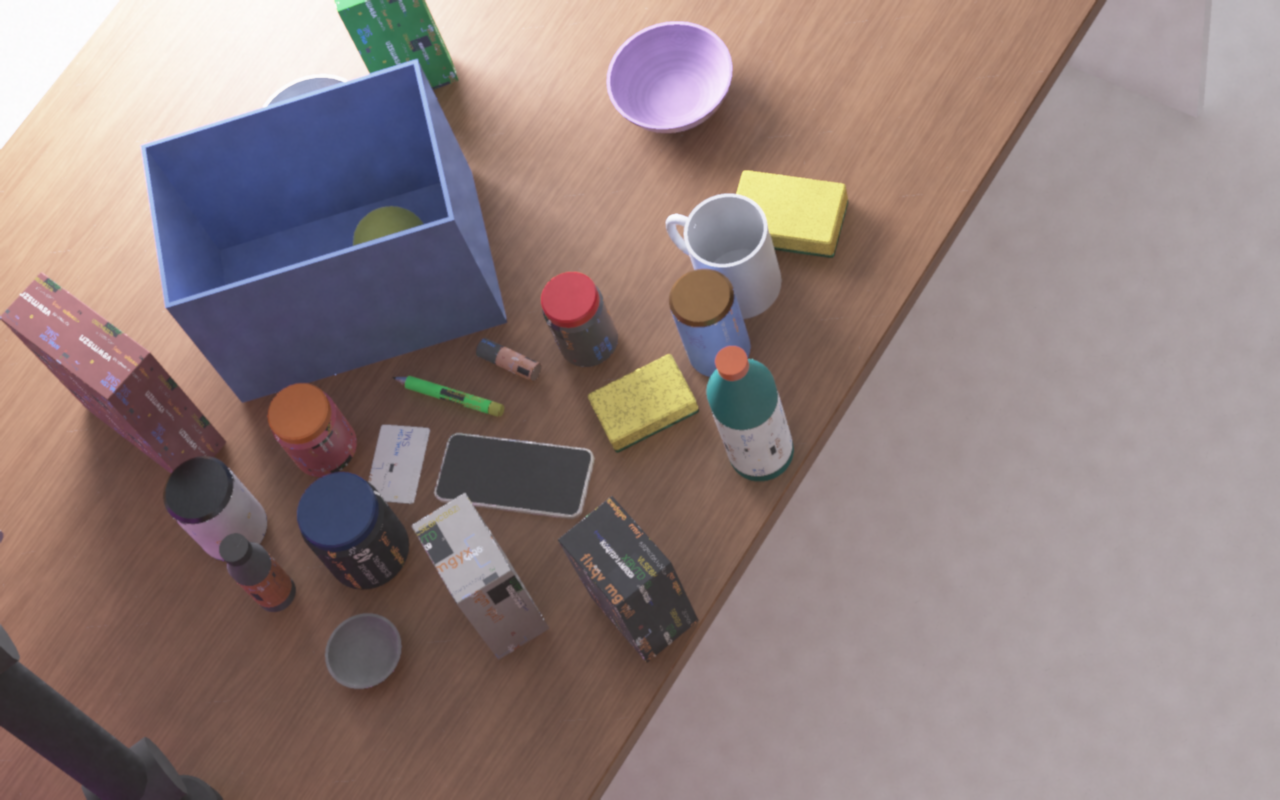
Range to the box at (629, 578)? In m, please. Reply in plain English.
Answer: Around 2.02 meters.
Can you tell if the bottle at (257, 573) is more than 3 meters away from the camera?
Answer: No.
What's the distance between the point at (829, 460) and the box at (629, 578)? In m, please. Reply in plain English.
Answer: Just about 0.89 meters.
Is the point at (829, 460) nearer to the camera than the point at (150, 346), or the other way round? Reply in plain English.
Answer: The closer one is the point at (150, 346).
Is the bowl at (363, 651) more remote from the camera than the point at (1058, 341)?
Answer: No.
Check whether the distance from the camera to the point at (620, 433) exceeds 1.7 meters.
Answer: Yes.
